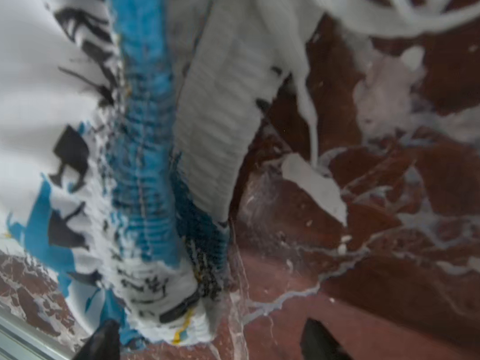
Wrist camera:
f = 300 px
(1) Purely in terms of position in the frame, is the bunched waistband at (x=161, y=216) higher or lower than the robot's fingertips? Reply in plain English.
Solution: In the frame, the bunched waistband at (x=161, y=216) appears higher than the robot's fingertips.
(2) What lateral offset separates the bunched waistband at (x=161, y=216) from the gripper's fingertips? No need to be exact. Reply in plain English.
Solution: Measured left/right from the fingertips, the bunched waistband at (x=161, y=216) sits 1 centimeter to the left.
